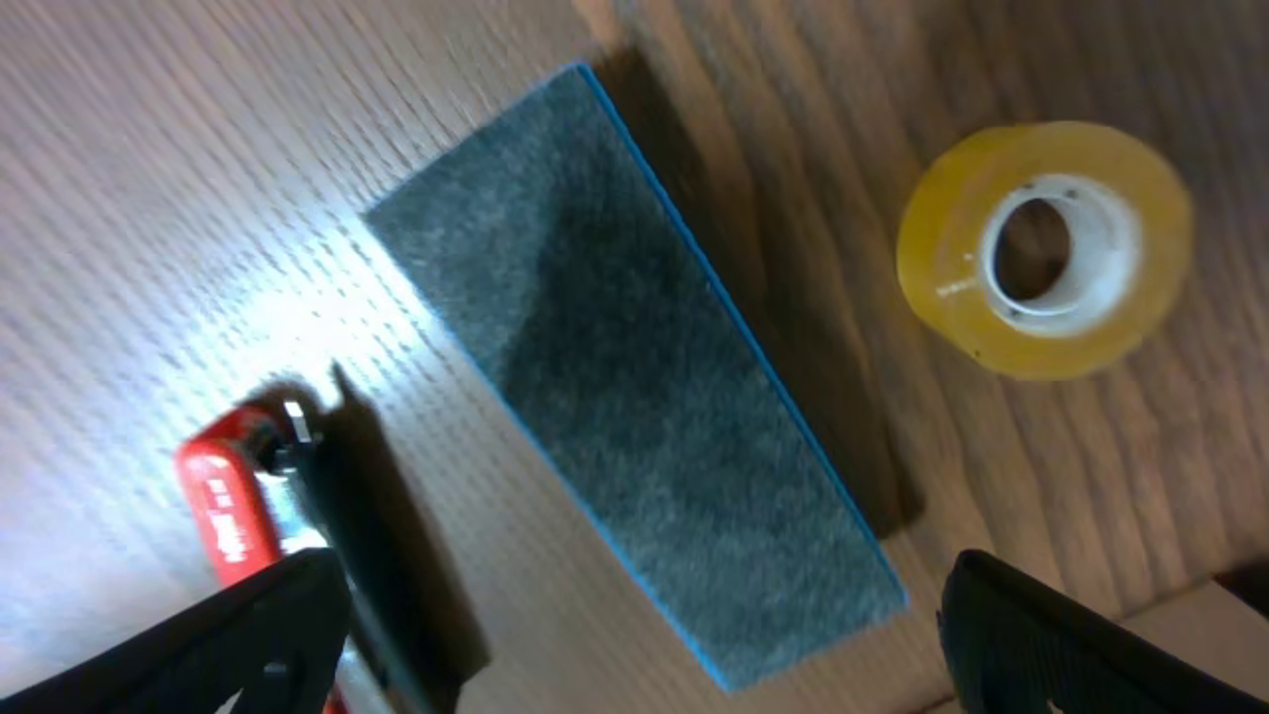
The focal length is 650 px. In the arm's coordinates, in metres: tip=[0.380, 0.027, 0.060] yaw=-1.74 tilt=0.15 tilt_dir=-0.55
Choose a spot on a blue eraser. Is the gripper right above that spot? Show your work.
Blue eraser: pixel (635, 377)
Going straight down, the gripper lands at: (622, 447)
Error right in the picture ≈ 0.003 m
Error up in the picture ≈ 0.016 m
Picture right, in the arm's axes = (cos(yaw), sin(yaw)) = (cos(-1.74), sin(-1.74)) = (-0.168, -0.986)
Picture up, in the arm's axes = (-sin(yaw), cos(yaw)) = (0.986, -0.168)
Move = error right * picture right + error up * picture up = 0.003 * (-0.168, -0.986) + 0.016 * (0.986, -0.168) = (0.015, -0.006) m
New position = tip + move = (0.380, 0.027) + (0.015, -0.006) = (0.395, 0.021) m
Length of the move = sqrt(0.015^2 + (-0.006)^2) = 0.016 m
Lined up (within 0.02 m)? 0.016 < 0.02, so yes
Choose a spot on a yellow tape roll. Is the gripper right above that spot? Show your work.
Yellow tape roll: pixel (1045, 248)
Going straight down, the gripper lands at: (622, 447)
Error right in the picture ≈ 0.102 m
Error up in the picture ≈ 0.041 m
Picture right, in the arm's axes = (cos(yaw), sin(yaw)) = (cos(-1.74), sin(-1.74)) = (-0.168, -0.986)
Picture up, in the arm's axes = (-sin(yaw), cos(yaw)) = (0.986, -0.168)
Move = error right * picture right + error up * picture up = 0.102 * (-0.168, -0.986) + 0.041 * (0.986, -0.168) = (0.023, -0.107) m
New position = tip + move = (0.380, 0.027) + (0.023, -0.107) = (0.403, -0.080) m
Length of the move = sqrt(0.023^2 + (-0.107)^2) = 0.109 m
Lined up (within 0.02 m)? 0.109 >= 0.02, so no
